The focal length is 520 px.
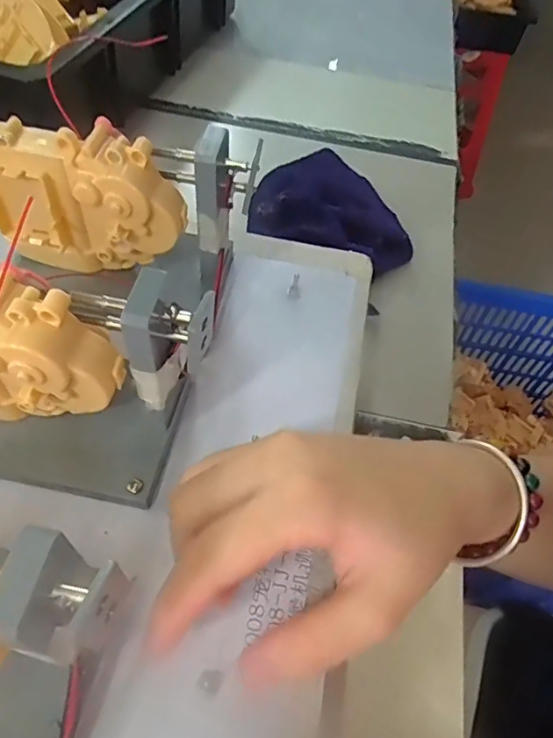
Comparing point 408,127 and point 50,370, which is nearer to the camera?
point 50,370

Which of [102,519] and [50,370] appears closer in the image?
[50,370]

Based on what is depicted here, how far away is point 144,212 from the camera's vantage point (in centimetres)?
24.4

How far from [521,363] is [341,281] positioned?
915 millimetres

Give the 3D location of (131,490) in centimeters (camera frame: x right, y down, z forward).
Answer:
(-6.2, 5.2, 21.8)

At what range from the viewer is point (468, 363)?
108.1 cm

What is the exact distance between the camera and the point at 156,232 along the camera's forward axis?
256mm

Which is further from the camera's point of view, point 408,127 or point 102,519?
point 408,127

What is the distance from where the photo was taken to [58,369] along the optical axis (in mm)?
182

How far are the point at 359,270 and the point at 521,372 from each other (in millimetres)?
925

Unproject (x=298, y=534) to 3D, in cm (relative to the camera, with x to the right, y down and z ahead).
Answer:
(0.7, 5.4, 16.7)

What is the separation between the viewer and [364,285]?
31.3 cm

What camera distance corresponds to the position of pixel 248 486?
0.587ft

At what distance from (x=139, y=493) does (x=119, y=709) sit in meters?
0.079

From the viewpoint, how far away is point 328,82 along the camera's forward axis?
62.9 cm

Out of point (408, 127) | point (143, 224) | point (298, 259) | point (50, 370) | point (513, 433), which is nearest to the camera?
point (50, 370)

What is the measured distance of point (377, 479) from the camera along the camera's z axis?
0.187 m

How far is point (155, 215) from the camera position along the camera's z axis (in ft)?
0.811

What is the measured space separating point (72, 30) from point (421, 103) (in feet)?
1.224

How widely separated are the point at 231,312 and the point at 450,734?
9.11 inches

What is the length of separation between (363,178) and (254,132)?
12.3 centimetres

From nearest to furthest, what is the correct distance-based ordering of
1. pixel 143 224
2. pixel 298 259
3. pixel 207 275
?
1. pixel 143 224
2. pixel 207 275
3. pixel 298 259

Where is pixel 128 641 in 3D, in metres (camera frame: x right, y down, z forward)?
(-0.056, 0.104, 0.192)
